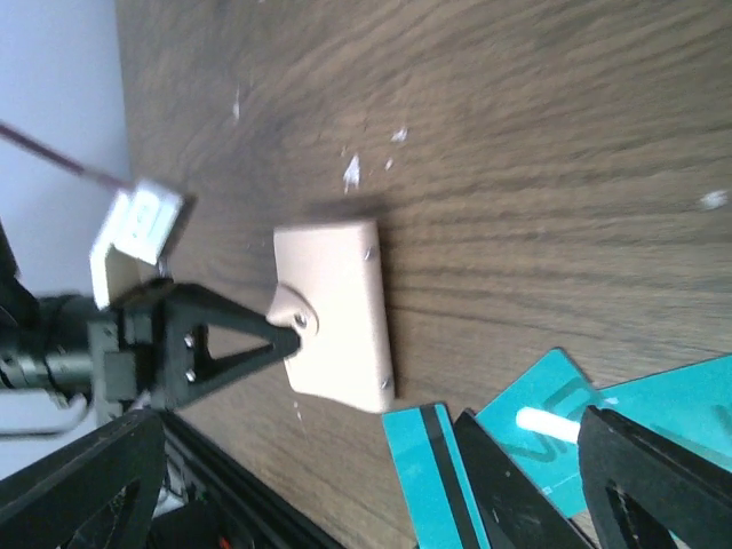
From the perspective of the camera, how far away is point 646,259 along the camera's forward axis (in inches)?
6.02

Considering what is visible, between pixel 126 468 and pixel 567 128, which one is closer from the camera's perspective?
pixel 126 468

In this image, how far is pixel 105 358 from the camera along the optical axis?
221 millimetres

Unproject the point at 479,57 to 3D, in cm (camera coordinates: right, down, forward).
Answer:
(5.1, -9.5, 19.4)

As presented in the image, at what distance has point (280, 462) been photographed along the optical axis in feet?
1.227

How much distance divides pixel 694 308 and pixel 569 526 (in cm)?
10.4

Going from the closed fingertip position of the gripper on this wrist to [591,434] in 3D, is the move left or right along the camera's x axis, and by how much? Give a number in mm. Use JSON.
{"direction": "right", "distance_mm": 44}

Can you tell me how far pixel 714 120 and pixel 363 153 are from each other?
165 mm

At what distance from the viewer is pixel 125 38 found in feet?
1.956

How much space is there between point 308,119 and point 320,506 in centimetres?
27.9

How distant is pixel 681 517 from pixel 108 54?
2.728 ft

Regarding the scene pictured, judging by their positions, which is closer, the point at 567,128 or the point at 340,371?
the point at 567,128

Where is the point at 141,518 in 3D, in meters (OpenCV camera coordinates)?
(-0.043, 0.047, 0.086)

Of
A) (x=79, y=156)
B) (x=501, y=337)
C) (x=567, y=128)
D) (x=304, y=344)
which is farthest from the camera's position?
(x=79, y=156)

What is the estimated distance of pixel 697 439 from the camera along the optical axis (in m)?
0.147

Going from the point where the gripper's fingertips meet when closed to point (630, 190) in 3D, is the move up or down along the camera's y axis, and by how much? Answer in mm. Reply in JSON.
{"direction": "up", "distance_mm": 64}

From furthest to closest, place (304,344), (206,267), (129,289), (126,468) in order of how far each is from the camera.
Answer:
(206,267)
(304,344)
(129,289)
(126,468)

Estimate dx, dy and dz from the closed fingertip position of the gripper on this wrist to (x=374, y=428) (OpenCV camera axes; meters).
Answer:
(0.005, 0.061, 0.180)

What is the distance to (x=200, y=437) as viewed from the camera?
1.716 ft

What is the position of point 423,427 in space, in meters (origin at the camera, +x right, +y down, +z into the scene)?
(0.033, 0.083, 0.242)

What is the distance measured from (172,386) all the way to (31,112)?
1.899 feet

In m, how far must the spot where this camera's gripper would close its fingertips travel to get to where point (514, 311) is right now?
0.119

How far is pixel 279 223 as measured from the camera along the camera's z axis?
337 millimetres

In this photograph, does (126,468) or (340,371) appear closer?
(126,468)

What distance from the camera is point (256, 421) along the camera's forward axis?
0.401 metres

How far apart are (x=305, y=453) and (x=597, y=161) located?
284mm

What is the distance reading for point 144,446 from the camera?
0.087 metres
